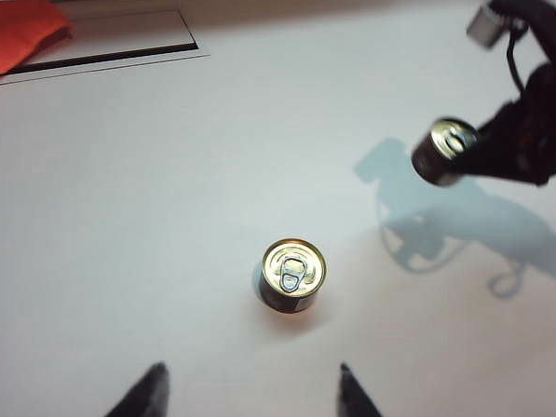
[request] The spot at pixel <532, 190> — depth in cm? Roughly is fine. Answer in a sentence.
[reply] Relative to the camera, the spot at pixel <532, 190> sits at a depth of 49 centimetres.
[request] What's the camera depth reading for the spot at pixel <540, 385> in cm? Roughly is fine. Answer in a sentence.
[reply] Looking through the camera, the spot at pixel <540, 385> is about 35 centimetres away.
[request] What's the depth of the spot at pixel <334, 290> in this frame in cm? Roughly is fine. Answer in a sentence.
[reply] In camera coordinates, the spot at pixel <334, 290> has a depth of 38 centimetres.
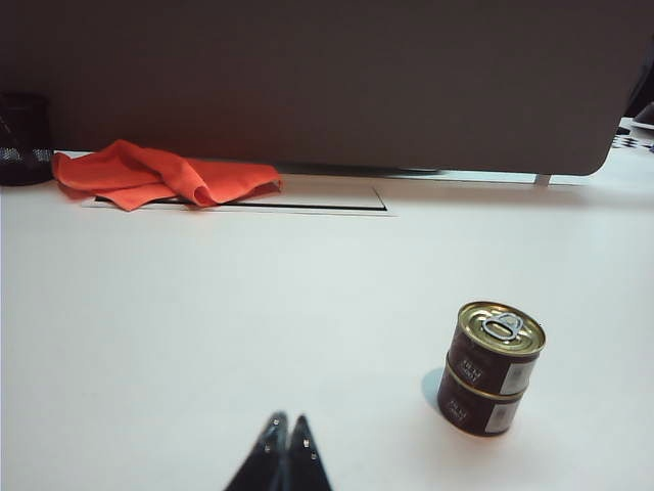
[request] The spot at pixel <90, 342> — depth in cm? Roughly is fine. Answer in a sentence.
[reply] Relative to the camera, the spot at pixel <90, 342> sits at a depth of 36 centimetres.
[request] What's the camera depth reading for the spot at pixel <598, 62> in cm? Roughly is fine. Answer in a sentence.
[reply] Looking through the camera, the spot at pixel <598, 62> is about 71 centimetres away.
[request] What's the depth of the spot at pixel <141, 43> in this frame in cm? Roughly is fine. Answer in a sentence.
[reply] In camera coordinates, the spot at pixel <141, 43> has a depth of 61 centimetres.
